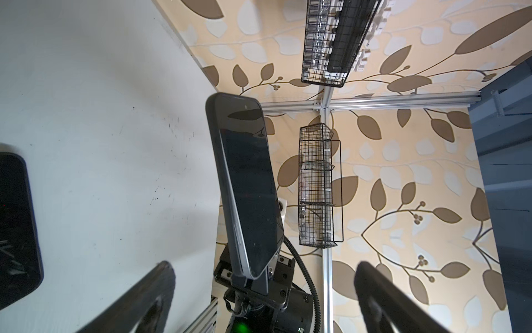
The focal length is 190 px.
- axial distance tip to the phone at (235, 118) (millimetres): 99
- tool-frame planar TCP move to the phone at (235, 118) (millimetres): 24 left / 51 up
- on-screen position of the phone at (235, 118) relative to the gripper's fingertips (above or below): above
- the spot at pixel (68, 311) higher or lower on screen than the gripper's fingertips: lower
